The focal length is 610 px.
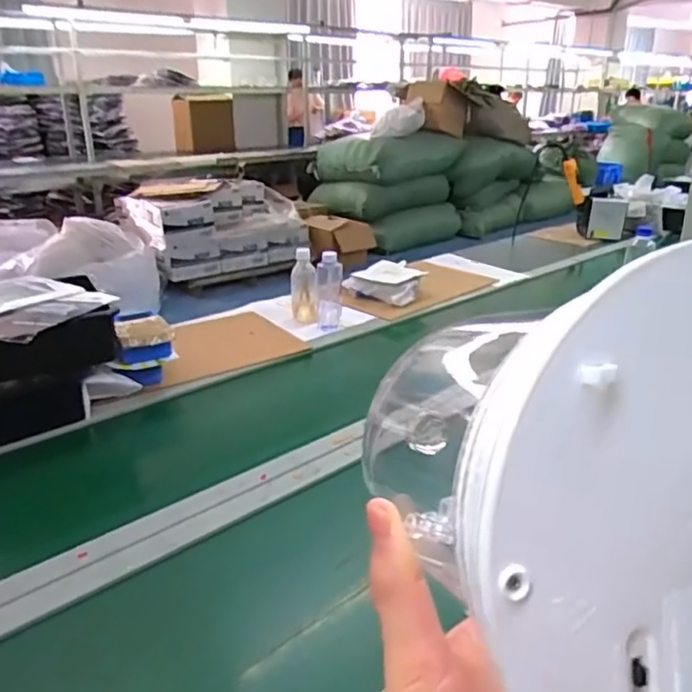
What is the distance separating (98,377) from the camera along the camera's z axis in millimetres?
1052

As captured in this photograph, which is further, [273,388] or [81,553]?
[273,388]

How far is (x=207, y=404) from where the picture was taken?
1214mm

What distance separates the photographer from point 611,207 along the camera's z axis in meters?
2.328

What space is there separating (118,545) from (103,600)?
6.2 cm

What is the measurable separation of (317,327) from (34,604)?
88.6 centimetres

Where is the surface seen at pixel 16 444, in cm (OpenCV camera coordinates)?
(-52.1, 15.6, 97.1)

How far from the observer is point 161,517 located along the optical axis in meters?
0.771

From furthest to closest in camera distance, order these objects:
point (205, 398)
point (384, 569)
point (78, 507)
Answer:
point (205, 398)
point (78, 507)
point (384, 569)

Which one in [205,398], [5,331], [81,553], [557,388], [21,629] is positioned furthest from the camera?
[205,398]

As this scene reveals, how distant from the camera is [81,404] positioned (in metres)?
1.038

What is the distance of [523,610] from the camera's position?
14.3cm

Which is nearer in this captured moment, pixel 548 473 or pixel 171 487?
pixel 548 473

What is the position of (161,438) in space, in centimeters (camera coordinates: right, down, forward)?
(-34.9, 17.6, 116.4)

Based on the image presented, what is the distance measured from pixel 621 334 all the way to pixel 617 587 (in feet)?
0.203

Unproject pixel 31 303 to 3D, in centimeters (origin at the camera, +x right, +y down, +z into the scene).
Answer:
(-51.7, -7.0, 100.8)

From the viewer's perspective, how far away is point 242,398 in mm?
1253

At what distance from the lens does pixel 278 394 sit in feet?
4.215

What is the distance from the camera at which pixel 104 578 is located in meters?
0.705

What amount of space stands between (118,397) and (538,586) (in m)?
1.055

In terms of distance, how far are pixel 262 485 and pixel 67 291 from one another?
0.529 meters

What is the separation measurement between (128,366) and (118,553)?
437mm
